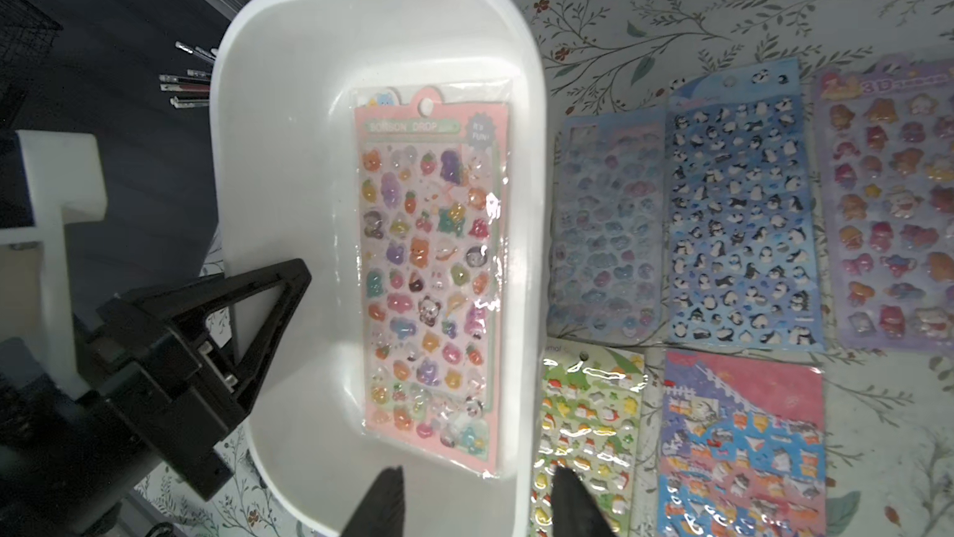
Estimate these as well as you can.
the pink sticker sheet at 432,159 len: 7.7 in.
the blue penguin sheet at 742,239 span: 8.6 in.
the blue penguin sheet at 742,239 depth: 12.7 in.
